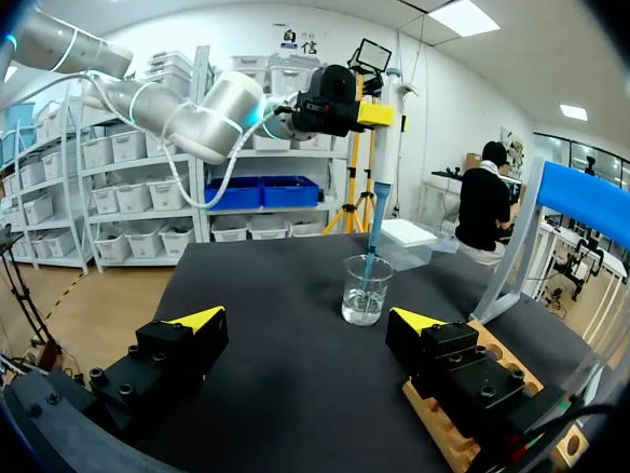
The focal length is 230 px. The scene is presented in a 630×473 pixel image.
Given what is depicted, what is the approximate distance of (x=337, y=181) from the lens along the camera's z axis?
224.0cm

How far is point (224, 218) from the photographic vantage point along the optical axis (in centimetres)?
180.5

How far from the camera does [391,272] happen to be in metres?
0.279

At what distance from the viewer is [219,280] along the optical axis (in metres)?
0.377

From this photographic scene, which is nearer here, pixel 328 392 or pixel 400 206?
pixel 328 392

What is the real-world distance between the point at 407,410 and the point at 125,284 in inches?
81.15

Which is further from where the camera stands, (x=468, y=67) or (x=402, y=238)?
(x=468, y=67)

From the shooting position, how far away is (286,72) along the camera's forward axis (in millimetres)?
1354

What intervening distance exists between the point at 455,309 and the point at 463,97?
11.394ft

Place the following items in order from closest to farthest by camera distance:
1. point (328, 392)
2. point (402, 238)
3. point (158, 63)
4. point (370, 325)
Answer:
point (328, 392), point (370, 325), point (402, 238), point (158, 63)

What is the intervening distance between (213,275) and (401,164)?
2500 mm

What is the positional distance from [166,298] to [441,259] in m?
0.575

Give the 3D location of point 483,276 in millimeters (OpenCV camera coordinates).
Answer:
(380, 93, 403)

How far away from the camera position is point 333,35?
167.4cm

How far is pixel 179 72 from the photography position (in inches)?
46.18

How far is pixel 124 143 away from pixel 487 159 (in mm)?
2621

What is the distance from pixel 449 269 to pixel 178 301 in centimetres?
53.2

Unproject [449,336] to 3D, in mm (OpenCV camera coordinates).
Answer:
(53, 40, 72)

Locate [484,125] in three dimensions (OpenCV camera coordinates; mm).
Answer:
(2748, -1740, 2567)

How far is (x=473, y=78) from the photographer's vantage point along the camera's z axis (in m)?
2.223

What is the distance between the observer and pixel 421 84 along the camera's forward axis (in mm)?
2108

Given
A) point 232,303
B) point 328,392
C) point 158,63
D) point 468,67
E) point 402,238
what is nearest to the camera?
point 328,392
